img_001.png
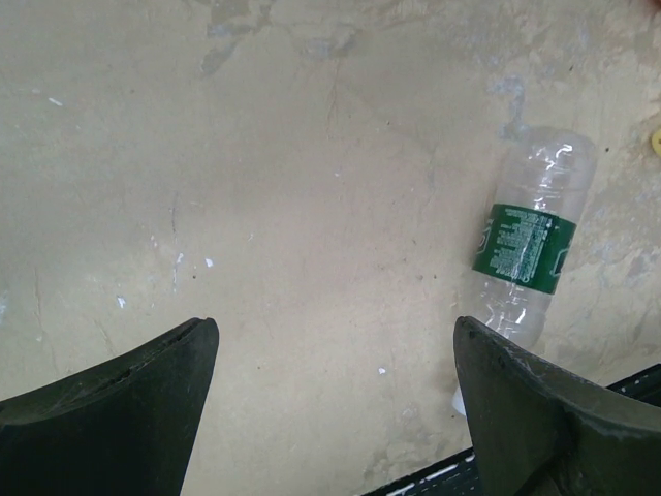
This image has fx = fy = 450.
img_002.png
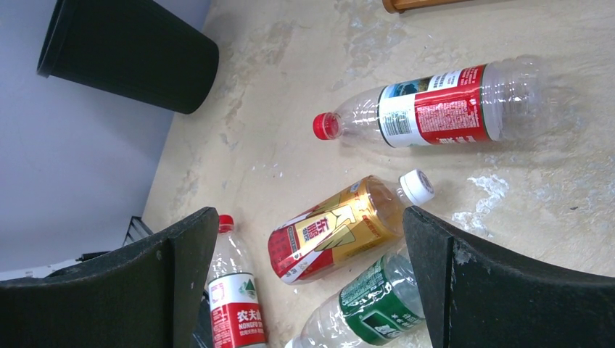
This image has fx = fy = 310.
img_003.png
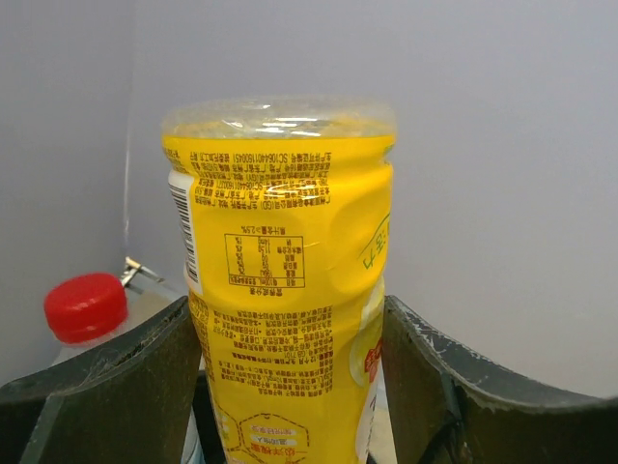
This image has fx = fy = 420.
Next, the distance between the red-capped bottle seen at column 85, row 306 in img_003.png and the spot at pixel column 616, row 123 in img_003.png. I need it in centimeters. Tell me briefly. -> Roughly 35.0cm in a straight line.
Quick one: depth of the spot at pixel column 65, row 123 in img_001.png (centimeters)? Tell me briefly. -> 33.1cm.
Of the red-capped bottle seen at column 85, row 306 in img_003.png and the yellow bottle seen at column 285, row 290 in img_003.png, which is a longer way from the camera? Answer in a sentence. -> My answer is the red-capped bottle.
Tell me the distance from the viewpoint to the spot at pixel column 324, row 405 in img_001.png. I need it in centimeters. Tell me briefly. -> Looks like 36.5cm.
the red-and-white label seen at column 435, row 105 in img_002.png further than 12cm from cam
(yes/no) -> yes
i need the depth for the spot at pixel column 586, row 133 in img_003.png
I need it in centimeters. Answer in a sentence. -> The camera is 30.1cm from the spot at pixel column 586, row 133 in img_003.png.
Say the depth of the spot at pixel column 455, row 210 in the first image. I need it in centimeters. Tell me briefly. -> 36.3cm from the camera.
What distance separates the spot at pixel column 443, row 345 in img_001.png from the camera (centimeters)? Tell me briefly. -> Approximately 37.1cm.
